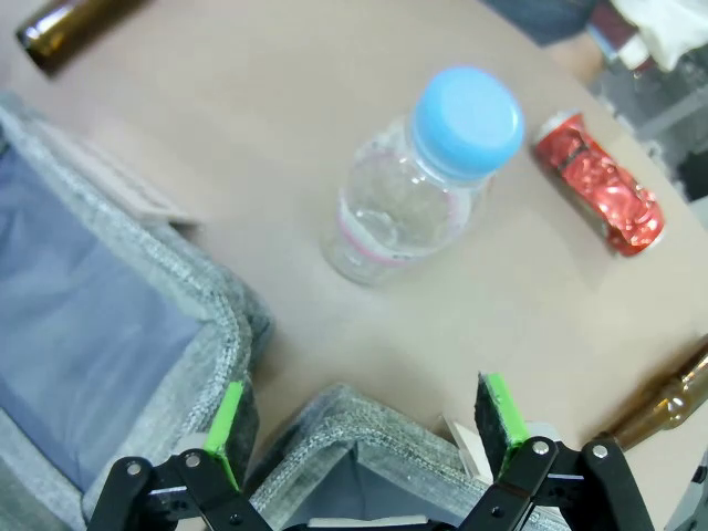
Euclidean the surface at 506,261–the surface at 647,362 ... 17.6 centimetres
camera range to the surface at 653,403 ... 25.4 centimetres
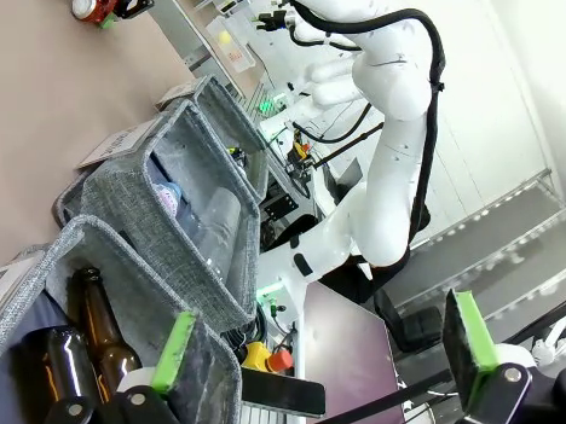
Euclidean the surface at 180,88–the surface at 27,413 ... 63.5 centimetres
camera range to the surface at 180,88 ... 77.1 centimetres
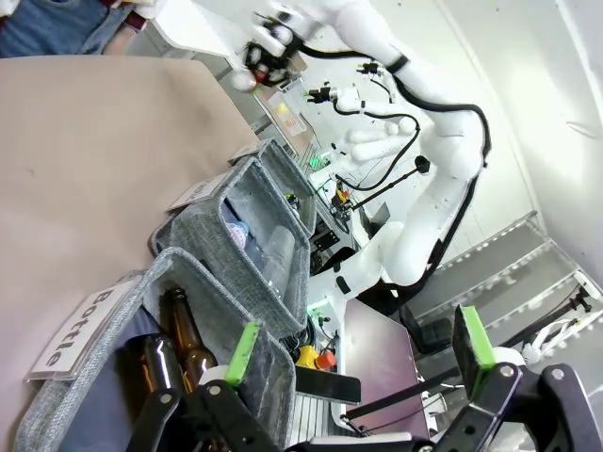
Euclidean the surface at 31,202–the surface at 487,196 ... 384.2 centimetres
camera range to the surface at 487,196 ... 332.9 centimetres
